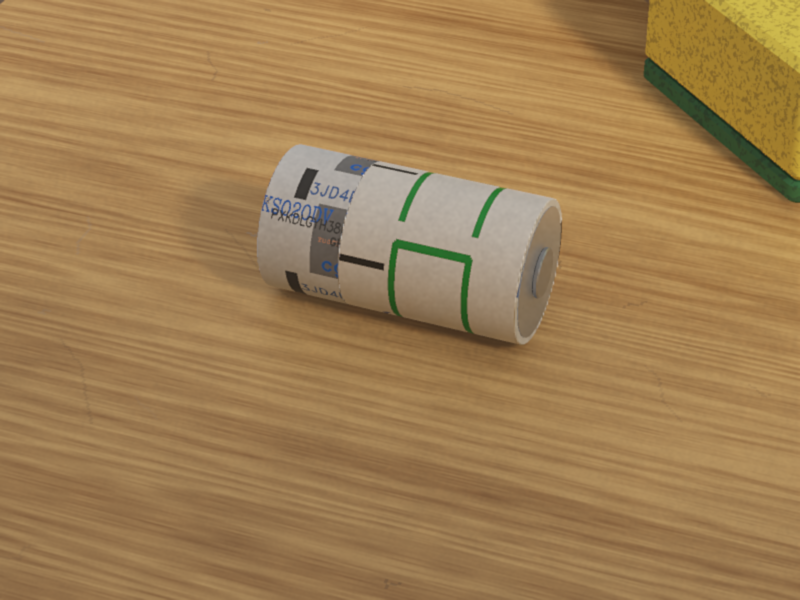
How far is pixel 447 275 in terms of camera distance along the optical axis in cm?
47.2

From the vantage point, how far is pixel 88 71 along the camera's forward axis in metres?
0.587

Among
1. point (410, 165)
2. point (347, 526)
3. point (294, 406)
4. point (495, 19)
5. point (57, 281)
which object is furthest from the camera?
point (495, 19)

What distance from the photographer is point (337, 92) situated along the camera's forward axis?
57.9 centimetres

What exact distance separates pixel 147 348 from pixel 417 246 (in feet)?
0.213

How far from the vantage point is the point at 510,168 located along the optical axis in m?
0.548

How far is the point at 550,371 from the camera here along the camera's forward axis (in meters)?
0.480

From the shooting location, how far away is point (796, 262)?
0.515 m

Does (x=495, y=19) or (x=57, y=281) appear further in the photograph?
(x=495, y=19)

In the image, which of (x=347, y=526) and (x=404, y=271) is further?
(x=404, y=271)

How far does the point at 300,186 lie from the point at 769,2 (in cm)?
13.7

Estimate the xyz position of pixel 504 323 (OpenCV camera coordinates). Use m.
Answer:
(0.023, 0.005, 0.473)

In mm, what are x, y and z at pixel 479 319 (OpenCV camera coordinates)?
(17, 4, 475)

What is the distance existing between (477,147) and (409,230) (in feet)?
0.288

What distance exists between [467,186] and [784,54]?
0.094m

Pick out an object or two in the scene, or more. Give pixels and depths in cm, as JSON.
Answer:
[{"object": "battery", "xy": [410, 242], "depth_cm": 47.4}]

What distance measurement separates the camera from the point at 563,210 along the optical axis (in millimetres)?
533

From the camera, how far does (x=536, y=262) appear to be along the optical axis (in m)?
0.477
